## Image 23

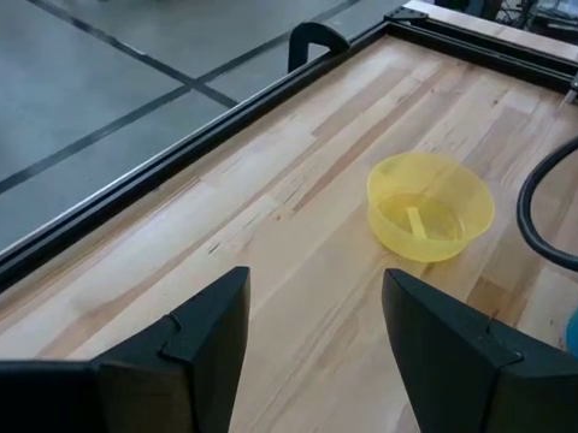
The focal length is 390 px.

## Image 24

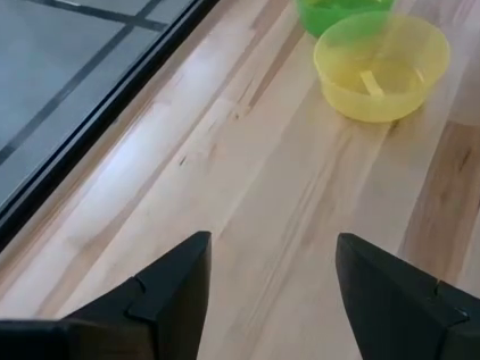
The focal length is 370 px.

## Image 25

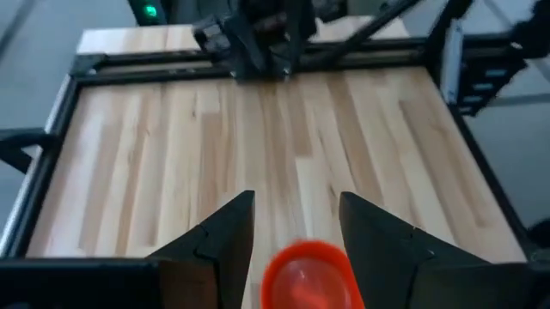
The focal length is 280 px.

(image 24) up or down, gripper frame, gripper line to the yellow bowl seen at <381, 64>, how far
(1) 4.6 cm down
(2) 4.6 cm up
2
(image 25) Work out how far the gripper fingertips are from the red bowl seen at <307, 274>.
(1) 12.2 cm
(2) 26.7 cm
2
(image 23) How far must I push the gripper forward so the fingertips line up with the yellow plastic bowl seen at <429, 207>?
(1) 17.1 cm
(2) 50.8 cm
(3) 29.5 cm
3
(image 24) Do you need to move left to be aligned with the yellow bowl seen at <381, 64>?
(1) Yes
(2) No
2
